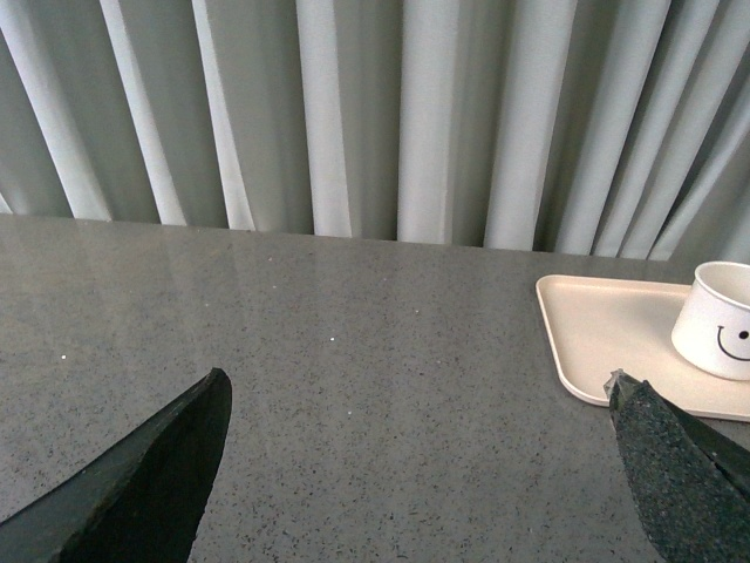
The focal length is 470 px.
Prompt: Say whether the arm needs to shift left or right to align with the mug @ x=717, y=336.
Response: Right.

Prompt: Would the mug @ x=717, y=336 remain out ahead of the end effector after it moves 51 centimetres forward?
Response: No.

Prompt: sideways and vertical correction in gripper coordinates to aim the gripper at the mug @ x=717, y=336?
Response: 30.3 centimetres right and 17.8 centimetres down.

